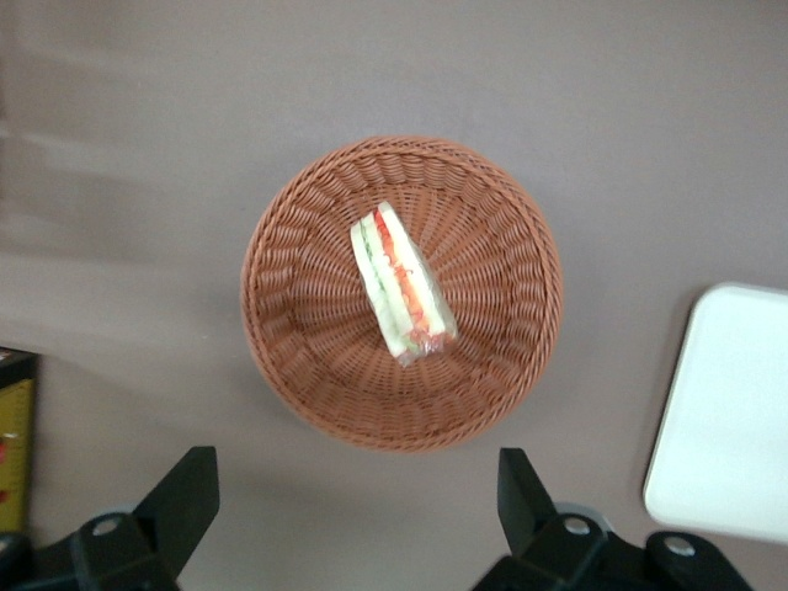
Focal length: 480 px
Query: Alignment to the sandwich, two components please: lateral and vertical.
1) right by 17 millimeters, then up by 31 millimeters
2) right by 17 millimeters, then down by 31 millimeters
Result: 1
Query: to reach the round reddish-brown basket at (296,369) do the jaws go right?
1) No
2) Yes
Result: 1
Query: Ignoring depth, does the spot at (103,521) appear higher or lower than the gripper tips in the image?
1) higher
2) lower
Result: 2
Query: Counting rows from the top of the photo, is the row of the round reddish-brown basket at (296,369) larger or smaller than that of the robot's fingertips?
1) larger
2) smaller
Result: 2
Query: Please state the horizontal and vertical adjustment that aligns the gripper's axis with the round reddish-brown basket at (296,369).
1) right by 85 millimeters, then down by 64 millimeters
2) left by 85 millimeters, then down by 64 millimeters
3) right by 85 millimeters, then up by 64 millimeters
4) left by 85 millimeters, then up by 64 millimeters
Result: 2
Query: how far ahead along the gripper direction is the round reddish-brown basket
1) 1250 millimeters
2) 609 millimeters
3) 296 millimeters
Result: 3
